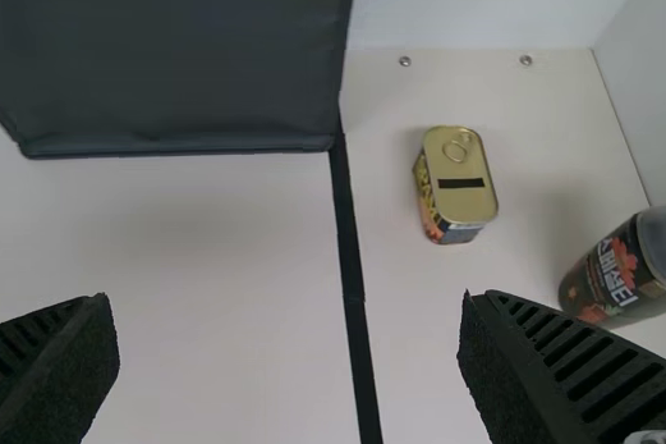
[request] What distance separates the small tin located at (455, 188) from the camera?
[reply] It's roughly 43.4 cm from the lens.
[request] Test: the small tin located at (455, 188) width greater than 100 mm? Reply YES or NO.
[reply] NO
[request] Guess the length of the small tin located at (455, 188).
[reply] around 10.8 cm
